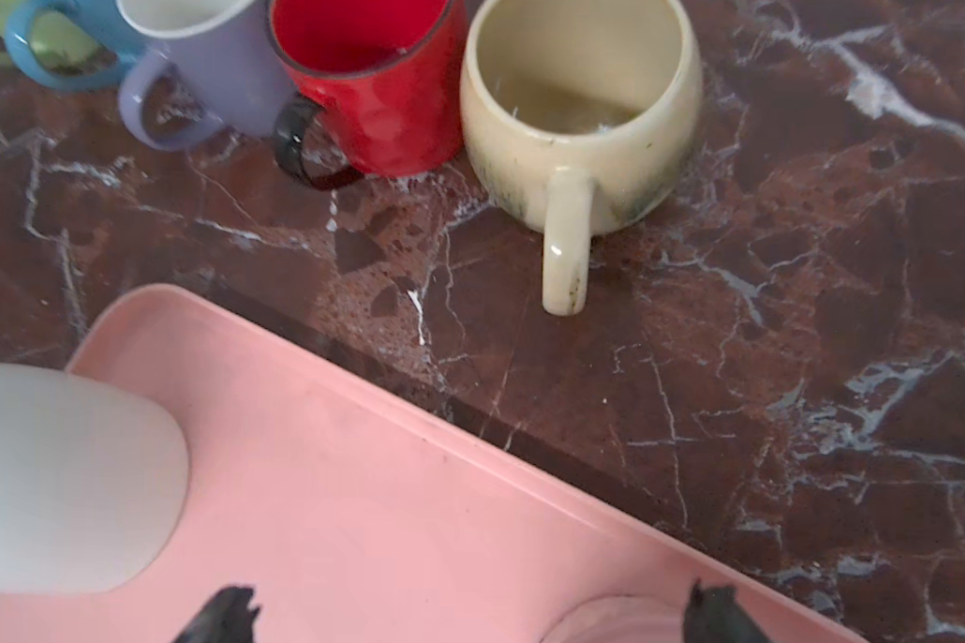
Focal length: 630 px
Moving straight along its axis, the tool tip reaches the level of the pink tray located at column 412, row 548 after 5 in.
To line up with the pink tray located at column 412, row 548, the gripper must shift left.
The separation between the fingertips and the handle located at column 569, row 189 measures 6 in.
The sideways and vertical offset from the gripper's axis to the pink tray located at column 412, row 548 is 1 in left and 5 in down.
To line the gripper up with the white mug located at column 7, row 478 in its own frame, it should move 6 in left and 3 in down.
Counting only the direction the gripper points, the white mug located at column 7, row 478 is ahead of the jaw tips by 4 in.
